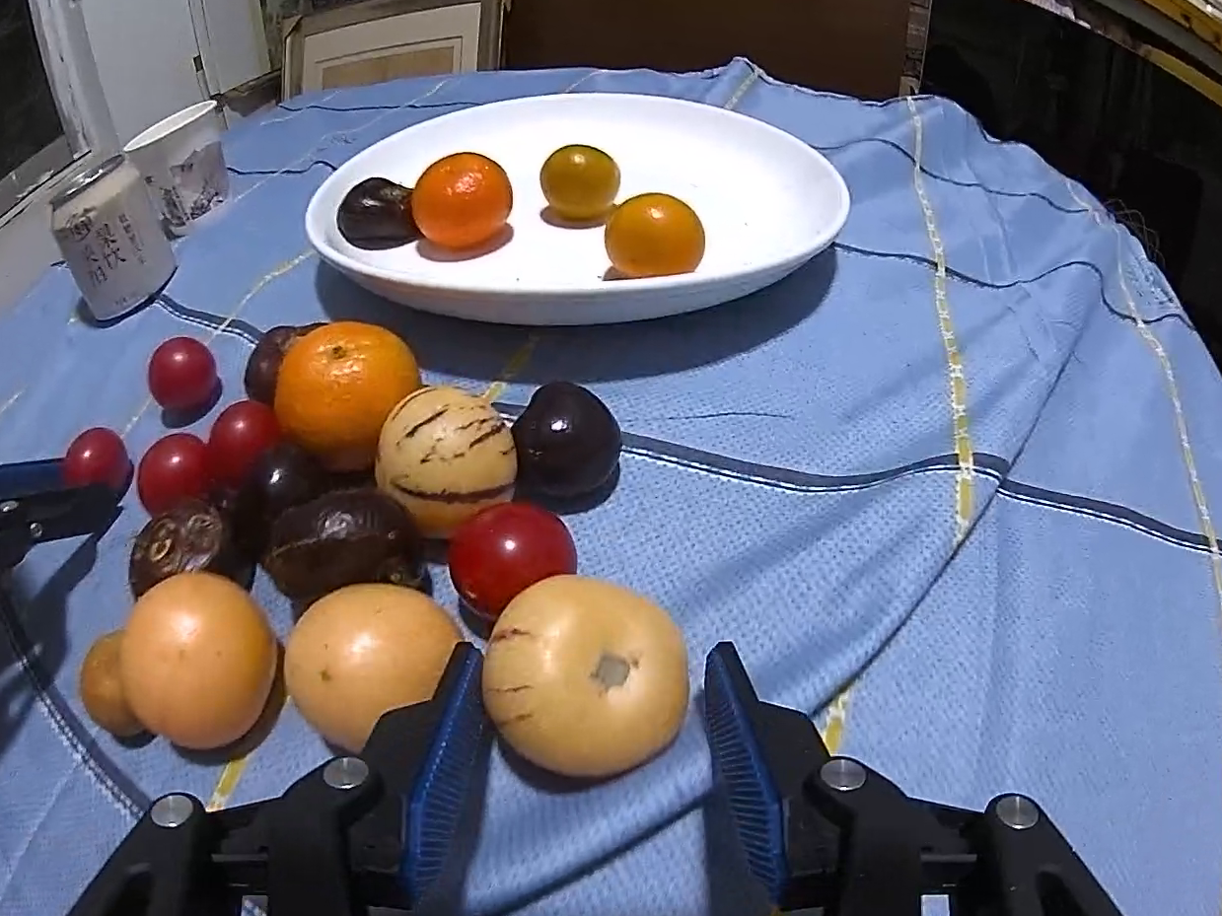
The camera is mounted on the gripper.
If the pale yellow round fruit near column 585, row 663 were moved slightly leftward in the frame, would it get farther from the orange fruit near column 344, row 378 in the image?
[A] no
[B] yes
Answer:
A
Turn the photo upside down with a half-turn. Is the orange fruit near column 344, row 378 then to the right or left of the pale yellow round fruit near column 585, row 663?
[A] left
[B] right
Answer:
B
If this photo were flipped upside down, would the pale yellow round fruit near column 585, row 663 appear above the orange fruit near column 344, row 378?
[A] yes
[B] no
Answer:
A
